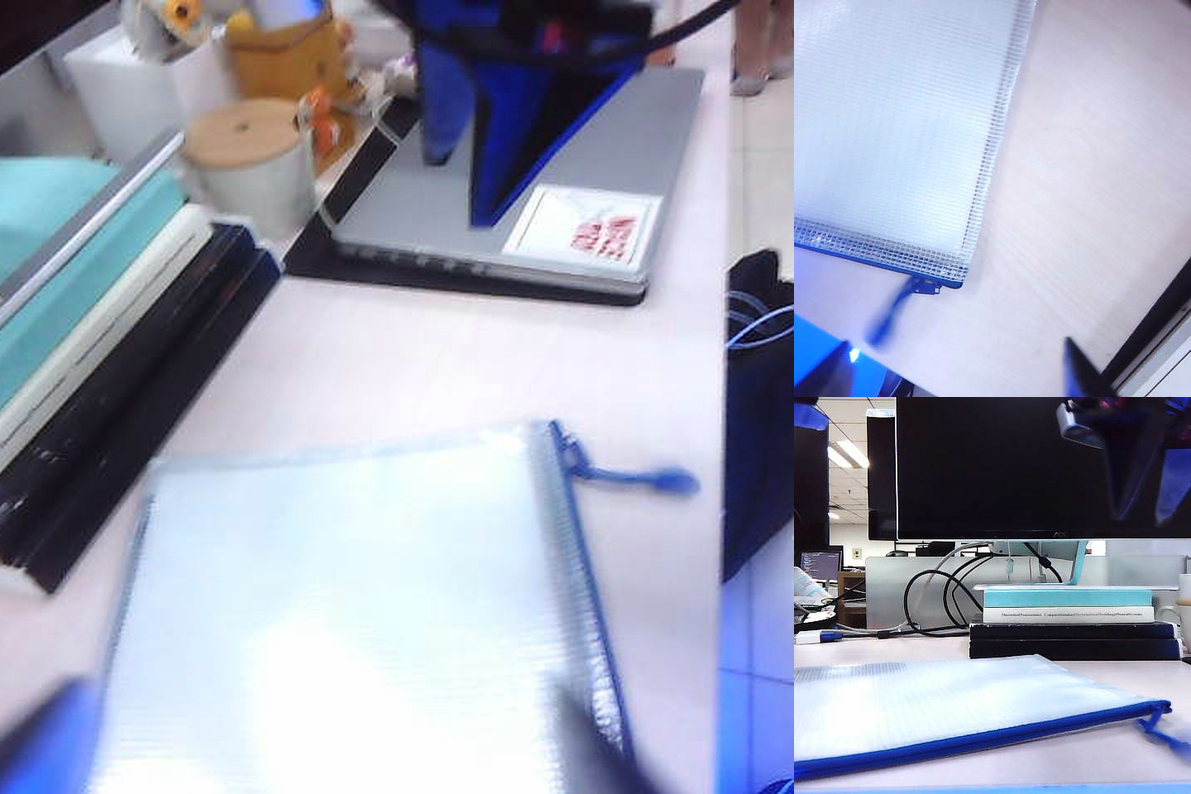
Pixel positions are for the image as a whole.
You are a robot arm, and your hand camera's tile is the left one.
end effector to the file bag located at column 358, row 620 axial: 20 cm.
